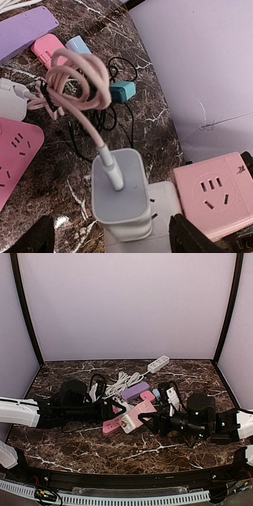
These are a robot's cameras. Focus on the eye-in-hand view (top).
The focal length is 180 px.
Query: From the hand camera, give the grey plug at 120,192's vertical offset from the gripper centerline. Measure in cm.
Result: up: 2.7 centimetres
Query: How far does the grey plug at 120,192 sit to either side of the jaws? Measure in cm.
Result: right: 0.2 centimetres
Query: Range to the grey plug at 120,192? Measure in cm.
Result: 8.1 centimetres
